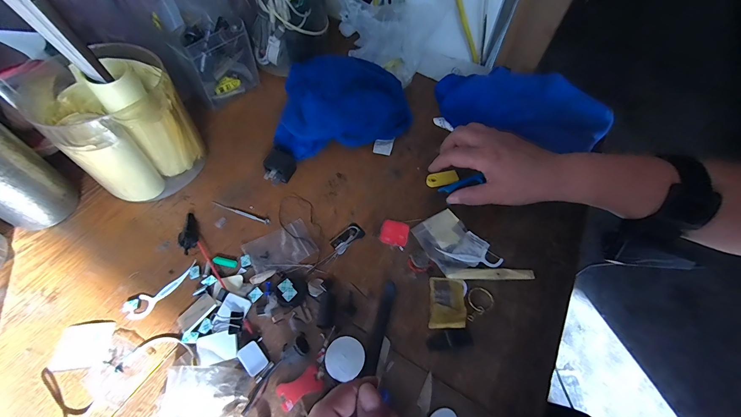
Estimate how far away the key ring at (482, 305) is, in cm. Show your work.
Edge pixels: (472, 287), (472, 321)
Real span ≈ 3.5 cm
Span in the image = 321 − 287 = 34 px
Focal length ≈ 320 px
Distance = focal length × real span ÷ span in the image = 320 × 3.5 ÷ 34 = 32.9 cm
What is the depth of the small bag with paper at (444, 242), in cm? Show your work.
Edge pixels: (426, 218), (474, 267)
Real span ≈ 7.7 cm
Span in the image = √((474 − 426)² + (267 − 218)²) = 69 px
Distance = focal length × real span ÷ span in the image = 320 × 7.7 ÷ 69 = 35.7 cm
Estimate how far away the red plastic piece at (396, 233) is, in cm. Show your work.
Edge pixels: (380, 230), (408, 236)
Real span ≈ 3.3 cm
Span in the image = √((408 − 380)² + (236 − 230)²) = 29 px
Distance = focal length × real span ÷ span in the image = 320 × 3.3 ÷ 29 = 36.4 cm
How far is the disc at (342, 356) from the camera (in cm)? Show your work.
Edge pixels: (344, 335), (344, 382)
Real span ≈ 4.3 cm
Span in the image = 382 − 335 = 47 px
Distance = focal length × real span ÷ span in the image = 320 × 4.3 ÷ 47 = 29.3 cm
